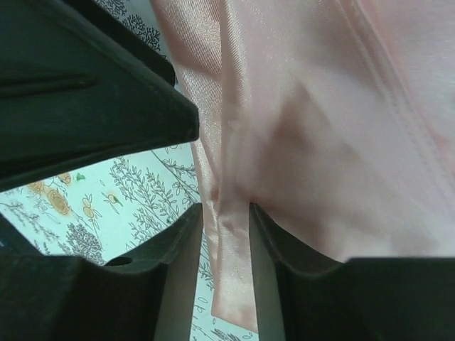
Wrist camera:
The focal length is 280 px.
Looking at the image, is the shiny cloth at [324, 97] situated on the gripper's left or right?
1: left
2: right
2: right
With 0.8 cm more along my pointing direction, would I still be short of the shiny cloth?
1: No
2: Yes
2: Yes
